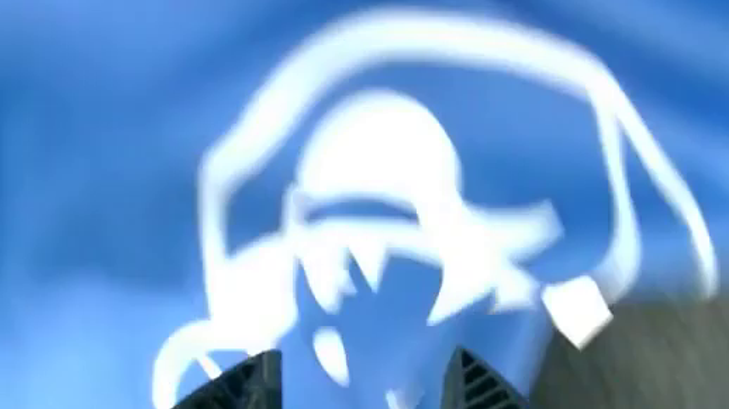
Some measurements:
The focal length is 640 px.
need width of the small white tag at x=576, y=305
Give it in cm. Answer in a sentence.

In reality, the small white tag at x=576, y=305 is 1.5 centimetres wide.

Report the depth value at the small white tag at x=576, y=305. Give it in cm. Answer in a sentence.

The distance between the lens and the small white tag at x=576, y=305 is 17.2 centimetres.

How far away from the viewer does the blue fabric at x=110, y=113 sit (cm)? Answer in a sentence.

The blue fabric at x=110, y=113 is at a depth of 16.6 centimetres.

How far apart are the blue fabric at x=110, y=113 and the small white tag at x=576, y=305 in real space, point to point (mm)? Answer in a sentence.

Measured in 3D, the distance from the blue fabric at x=110, y=113 to the small white tag at x=576, y=305 is 133 millimetres.

